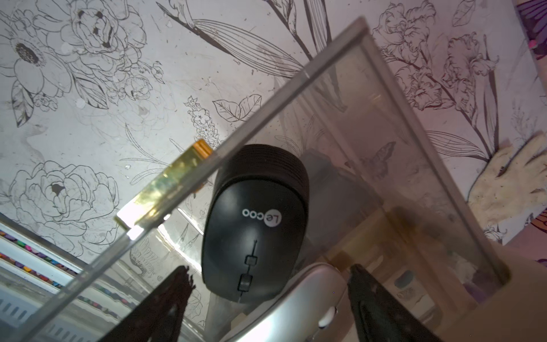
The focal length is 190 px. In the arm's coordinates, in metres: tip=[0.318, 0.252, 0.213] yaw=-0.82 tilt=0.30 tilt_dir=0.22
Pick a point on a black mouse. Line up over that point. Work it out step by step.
Black mouse: pixel (234, 240)
Spot straight below the gripper: (249, 173)
Gap right in the image: about -0.018 m
Gap up in the image: about 0.007 m, after correcting for the viewing angle (in raw pixels, the point is below the landing spot)
Image right, in the arm's axes = (cos(yaw), sin(yaw)) = (cos(-0.82), sin(-0.82)) = (0.682, -0.731)
Image up, in the arm's axes = (-sin(yaw), cos(yaw)) = (0.731, 0.682)
Move = gap right * image right + gap up * image up = -0.018 * (0.682, -0.731) + 0.007 * (0.731, 0.682) = (-0.007, 0.018) m
Goal = tip + move = (0.318, 0.252) + (-0.007, 0.018) = (0.311, 0.270) m
Distance to move = sqrt((-0.007)^2 + 0.018^2) = 0.019 m
Lined up before moving (within 0.02 m)? 0.019 < 0.02, so yes
